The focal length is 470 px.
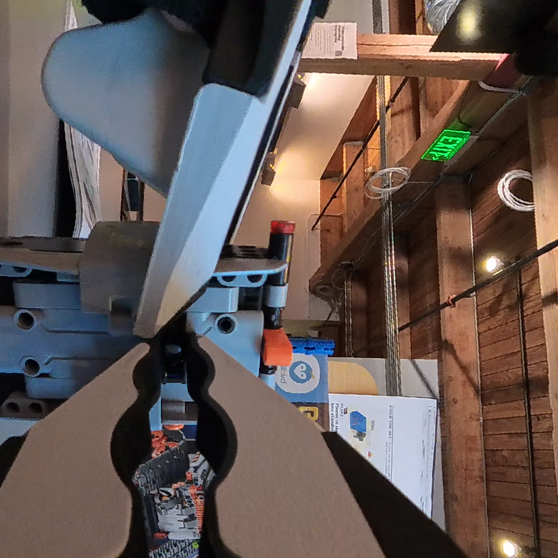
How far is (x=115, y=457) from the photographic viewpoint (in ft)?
0.267

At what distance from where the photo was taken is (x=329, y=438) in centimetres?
9.4

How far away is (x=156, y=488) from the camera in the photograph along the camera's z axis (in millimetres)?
397

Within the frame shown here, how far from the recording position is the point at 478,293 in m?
4.842

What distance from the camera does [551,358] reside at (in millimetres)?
3467

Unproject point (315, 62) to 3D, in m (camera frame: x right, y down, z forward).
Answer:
(0.163, -1.384, 3.777)

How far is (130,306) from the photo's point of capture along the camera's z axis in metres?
0.137

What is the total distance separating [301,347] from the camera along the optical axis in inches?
18.81

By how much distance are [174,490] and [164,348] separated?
0.318 m

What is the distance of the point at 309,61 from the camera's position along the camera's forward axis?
377.3cm

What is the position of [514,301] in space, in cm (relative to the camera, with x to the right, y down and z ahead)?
(180.7, 28.4, 435.4)

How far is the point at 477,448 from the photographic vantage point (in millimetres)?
4349

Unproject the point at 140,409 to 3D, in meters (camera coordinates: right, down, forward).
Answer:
(-0.032, 0.030, 0.099)
